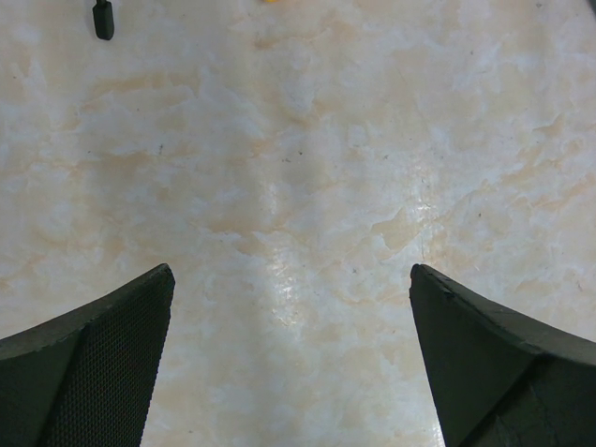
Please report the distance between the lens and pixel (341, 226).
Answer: The depth is 30.9 cm.
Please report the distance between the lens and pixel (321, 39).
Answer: The depth is 28.8 cm.
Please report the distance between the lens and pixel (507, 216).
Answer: The depth is 32.7 cm.
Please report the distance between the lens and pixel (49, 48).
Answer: The depth is 26.4 cm.
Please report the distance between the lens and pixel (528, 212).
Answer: The depth is 32.9 cm.
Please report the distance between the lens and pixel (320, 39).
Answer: The depth is 28.8 cm.
